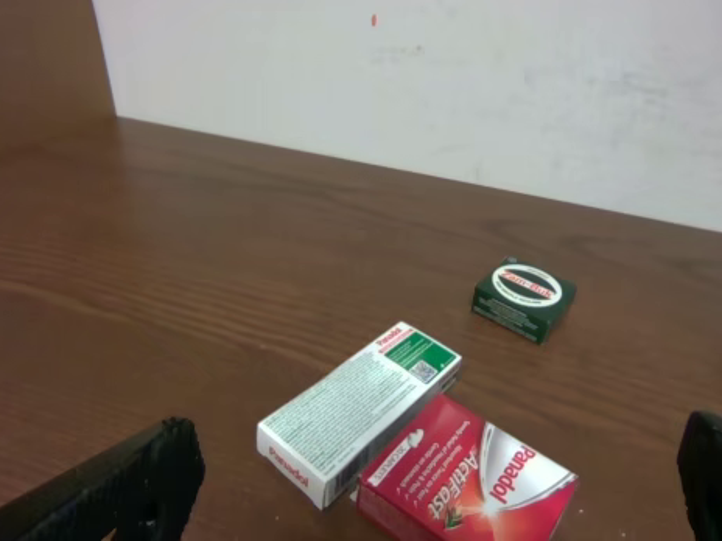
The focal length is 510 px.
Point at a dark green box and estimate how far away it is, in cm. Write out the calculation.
Position in the image: (523, 299)
Edge pixels: (485, 278), (560, 316)
Apparent size = √((560 - 485)² + (316 - 278)²) = 84 px
Actual size ≈ 6.4 cm
Depth = focal length × actual size / apparent size = 510 × 6.4 / 84 = 38.9 cm
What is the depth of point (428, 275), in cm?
44.1
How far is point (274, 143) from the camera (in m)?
0.65
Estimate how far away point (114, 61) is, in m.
0.64
